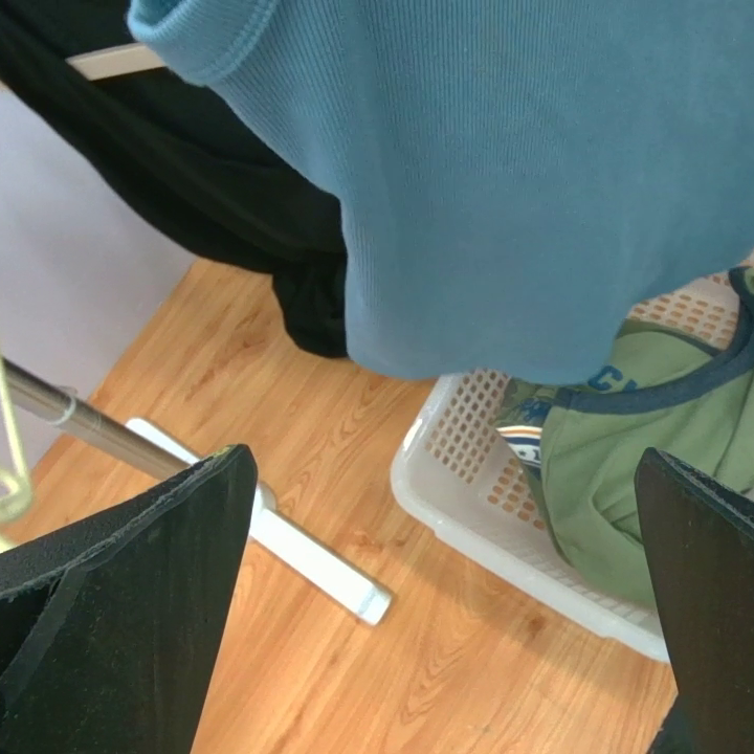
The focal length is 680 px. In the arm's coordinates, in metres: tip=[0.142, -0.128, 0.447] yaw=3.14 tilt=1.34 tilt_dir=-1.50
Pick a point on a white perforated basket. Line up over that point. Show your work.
White perforated basket: pixel (460, 488)
Where the gripper would land: (612, 631)
Gap right in the picture: about -0.123 m
Gap up in the picture: about 0.127 m
Picture right, in the arm's axes = (cos(yaw), sin(yaw)) = (cos(3.14), sin(3.14)) = (-1.000, 0.002)
Picture up, in the arm's axes = (-sin(yaw), cos(yaw)) = (-0.002, -1.000)
Move = gap right * picture right + gap up * picture up = -0.123 * (-1.000, 0.002) + 0.127 * (-0.002, -1.000) = (0.123, -0.127) m
Target = tip + move = (0.142, -0.128) + (0.123, -0.127) = (0.265, -0.255) m
Length of the move = sqrt(0.123^2 + (-0.127)^2) = 0.177 m
Lined up before moving (within 0.02 m)? 0.177 >= 0.02, so no
